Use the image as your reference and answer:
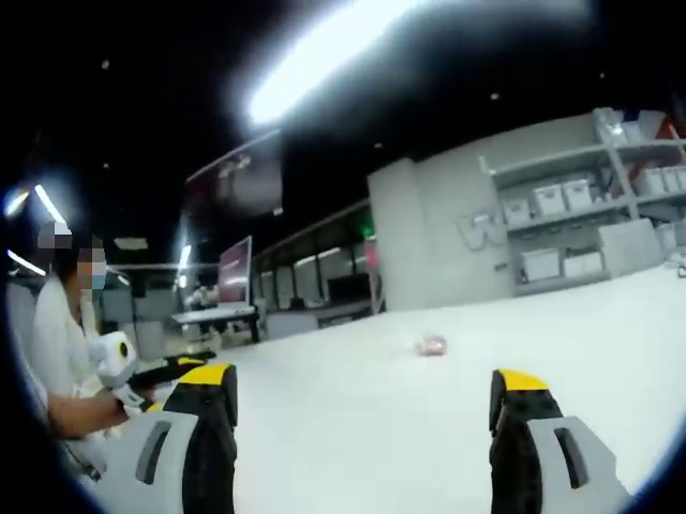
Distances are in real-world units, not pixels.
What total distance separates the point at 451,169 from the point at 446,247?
3.376ft

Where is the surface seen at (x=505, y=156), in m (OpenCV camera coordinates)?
(1.825, -1.352, 2.113)

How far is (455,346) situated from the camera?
1.459 feet

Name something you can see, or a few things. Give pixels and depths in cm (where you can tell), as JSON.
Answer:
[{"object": "person", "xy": [59, 343]}, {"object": "bag", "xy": [432, 345], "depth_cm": 44.2}]

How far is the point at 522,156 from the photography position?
196.9 centimetres

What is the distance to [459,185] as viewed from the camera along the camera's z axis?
8.133 feet

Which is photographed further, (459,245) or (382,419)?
(459,245)

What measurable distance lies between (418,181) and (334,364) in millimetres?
2829

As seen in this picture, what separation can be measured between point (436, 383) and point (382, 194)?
2.964 meters

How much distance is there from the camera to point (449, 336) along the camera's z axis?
0.534m

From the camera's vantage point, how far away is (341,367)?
0.436 meters

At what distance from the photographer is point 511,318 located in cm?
53.7

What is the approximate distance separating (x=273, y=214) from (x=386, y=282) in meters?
2.340

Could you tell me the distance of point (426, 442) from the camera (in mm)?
160

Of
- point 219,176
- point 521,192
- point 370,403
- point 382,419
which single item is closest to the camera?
point 382,419

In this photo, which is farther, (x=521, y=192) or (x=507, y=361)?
(x=521, y=192)

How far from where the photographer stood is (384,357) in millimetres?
471

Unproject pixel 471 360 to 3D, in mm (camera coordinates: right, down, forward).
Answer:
(202, 166, 341)
